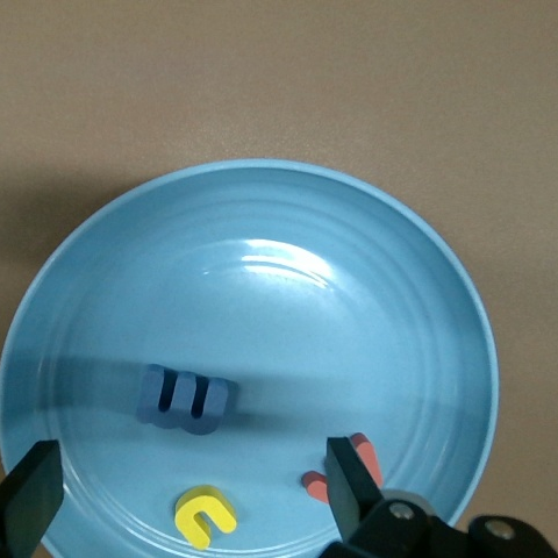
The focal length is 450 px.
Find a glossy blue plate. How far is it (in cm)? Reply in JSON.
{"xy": [280, 278], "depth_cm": 19.1}
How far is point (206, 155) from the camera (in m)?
0.184
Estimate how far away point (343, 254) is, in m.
0.189
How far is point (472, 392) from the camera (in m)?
0.187
